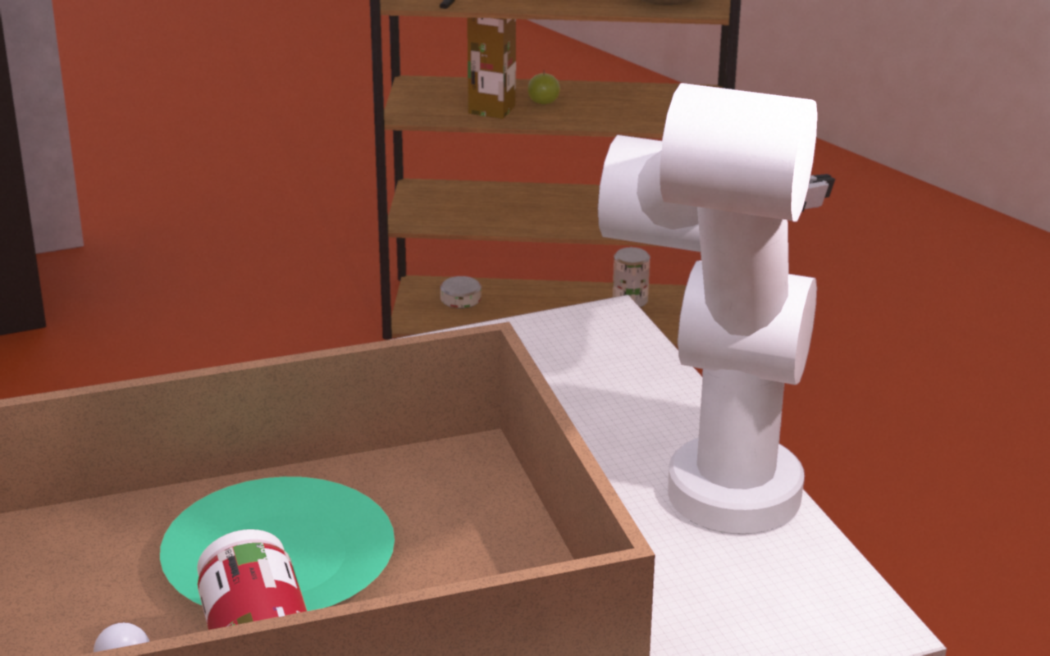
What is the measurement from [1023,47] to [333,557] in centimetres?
278.4

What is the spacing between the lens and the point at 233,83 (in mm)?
4830

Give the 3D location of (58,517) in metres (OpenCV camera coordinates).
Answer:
(-0.442, 0.179, 1.715)

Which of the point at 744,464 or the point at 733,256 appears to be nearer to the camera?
the point at 733,256

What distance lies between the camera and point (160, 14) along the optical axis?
17.313ft

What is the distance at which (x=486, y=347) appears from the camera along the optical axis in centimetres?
179.8

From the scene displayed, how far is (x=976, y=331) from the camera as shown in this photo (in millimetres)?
3711

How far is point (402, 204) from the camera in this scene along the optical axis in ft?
12.018

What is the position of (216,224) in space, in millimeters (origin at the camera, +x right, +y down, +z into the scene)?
(-699, -235, 4110)

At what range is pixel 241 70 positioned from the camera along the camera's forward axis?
4910 mm

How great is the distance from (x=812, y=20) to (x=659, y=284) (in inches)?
37.58

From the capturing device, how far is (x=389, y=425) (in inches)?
71.18

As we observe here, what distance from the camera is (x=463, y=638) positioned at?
145.8 cm

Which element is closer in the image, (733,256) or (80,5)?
(733,256)

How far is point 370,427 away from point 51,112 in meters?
2.271

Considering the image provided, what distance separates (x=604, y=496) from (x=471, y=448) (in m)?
0.298

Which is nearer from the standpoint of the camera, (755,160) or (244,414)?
(755,160)
